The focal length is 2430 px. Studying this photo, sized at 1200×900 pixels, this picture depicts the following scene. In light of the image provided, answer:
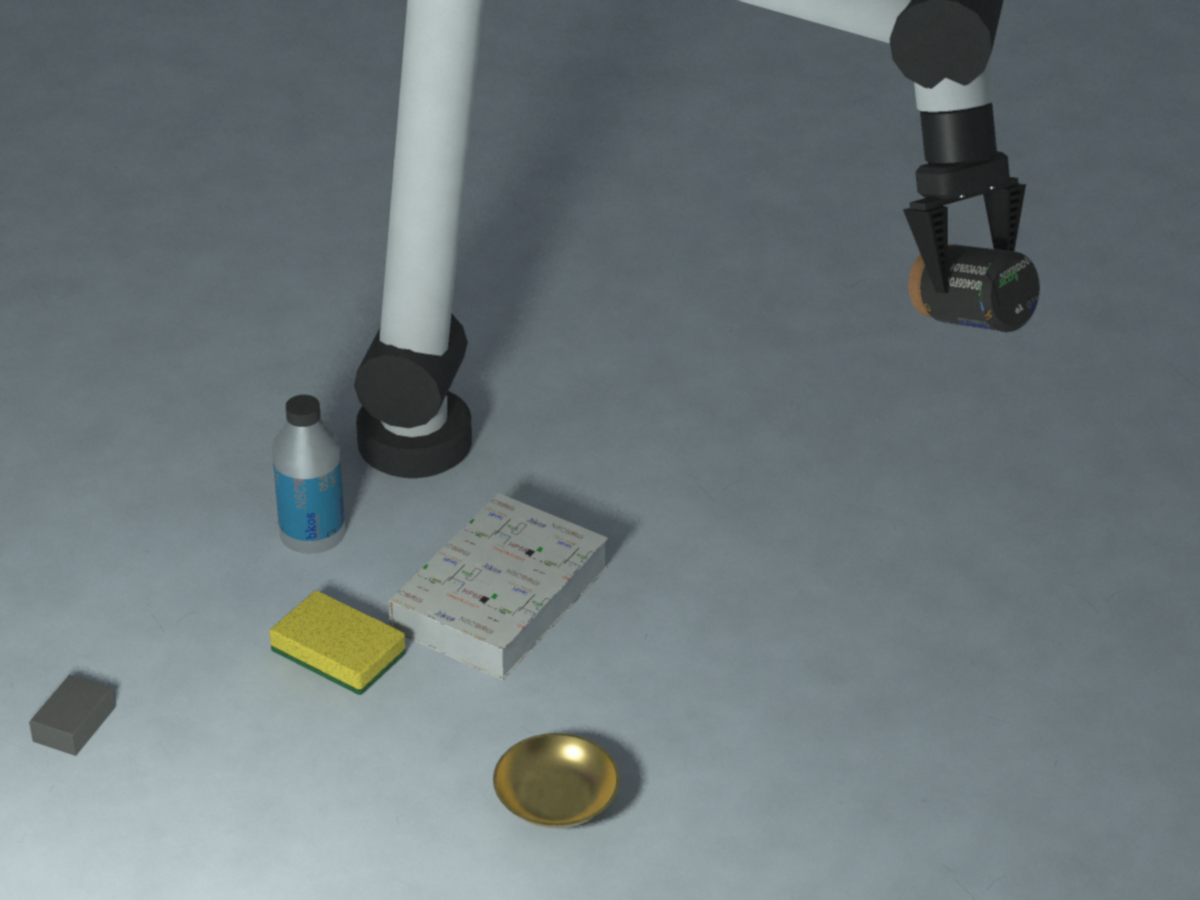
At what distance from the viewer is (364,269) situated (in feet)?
8.331

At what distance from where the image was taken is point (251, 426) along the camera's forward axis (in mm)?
2330

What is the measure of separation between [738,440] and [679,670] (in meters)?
0.323

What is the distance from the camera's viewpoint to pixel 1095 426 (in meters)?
2.349

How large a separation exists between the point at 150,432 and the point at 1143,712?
95.8 cm

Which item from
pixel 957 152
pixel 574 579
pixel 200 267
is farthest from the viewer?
pixel 200 267

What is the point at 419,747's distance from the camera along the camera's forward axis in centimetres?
200.1

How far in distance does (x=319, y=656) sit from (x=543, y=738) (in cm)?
21.2

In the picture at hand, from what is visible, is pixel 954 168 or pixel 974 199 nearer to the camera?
pixel 954 168

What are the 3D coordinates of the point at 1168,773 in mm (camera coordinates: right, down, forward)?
(465, 265, 1990)

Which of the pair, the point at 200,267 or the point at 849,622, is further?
the point at 200,267

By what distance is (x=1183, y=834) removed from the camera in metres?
1.938

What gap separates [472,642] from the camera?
2061 mm

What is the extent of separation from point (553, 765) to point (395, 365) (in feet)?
1.396

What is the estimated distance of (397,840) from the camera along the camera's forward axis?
192.1 centimetres

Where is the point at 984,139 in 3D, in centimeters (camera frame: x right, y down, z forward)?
(31.6, -25.5, 199.6)

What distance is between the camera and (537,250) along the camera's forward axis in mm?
2571
